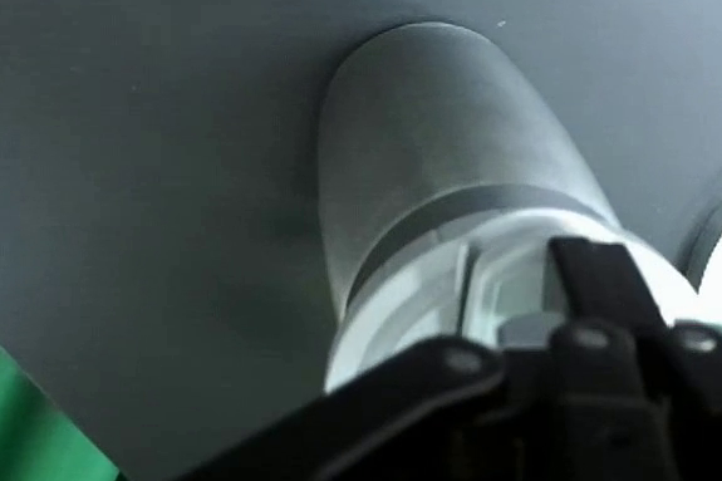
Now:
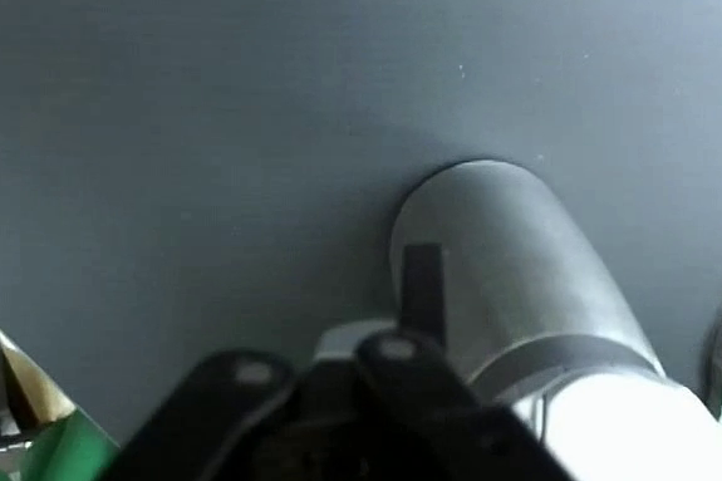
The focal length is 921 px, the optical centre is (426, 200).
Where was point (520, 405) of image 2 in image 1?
[427, 258]
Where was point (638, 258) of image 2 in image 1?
[609, 153]
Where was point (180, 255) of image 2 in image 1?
[66, 117]
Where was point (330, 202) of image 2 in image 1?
[249, 63]
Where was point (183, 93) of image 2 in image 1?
out of view
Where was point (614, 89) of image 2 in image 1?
out of view
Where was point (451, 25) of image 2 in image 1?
out of view
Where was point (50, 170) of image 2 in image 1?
out of view
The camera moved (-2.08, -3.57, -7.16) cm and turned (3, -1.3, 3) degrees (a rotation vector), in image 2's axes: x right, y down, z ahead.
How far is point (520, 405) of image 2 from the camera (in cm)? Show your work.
Same point in image 1: (427, 258)
Lens distortion: small
Without the rotation = (427, 258) rotated by (-3, 1.3, -3) degrees = (452, 306)
Disparity in y = 306 - 405 = -99 px
Pixels from centre = 306 - 200 = 106 px
Depth = (focal length * move down - pixels from centre * move ahead) / disparity = (921 * (-3.57) - 106 * (-7.16)) / (-99) = (-3287.97 - (-758.96)) / (-99) = -2529.01 / (-99) = 25.5 cm
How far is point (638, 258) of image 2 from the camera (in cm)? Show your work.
Same point in image 1: (609, 153)
Lens distortion: small
Without the rotation = (609, 153) rotated by (-3, 1.3, -3) degrees = (629, 191)
Disparity in y = 191 - 258 = -67 px
Pixels from centre = 191 - 200 = -9 px
Depth = (focal length * move down - pixels from centre * move ahead) / disparity = (921 * (-3.57) - (-9) * (-7.16)) / (-67) = (-3287.97 - 64.44) / (-67) = -3352.41 / (-67) = 50.0 cm
